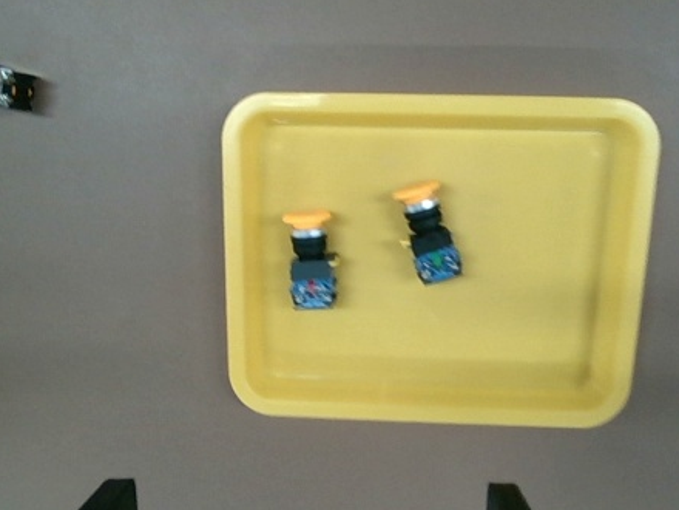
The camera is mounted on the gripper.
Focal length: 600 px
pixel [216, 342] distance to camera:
21 inches.
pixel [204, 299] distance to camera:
21 inches.
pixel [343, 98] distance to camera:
18 inches.
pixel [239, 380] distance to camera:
20 inches.
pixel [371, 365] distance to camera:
21 inches.
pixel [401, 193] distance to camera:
18 inches.
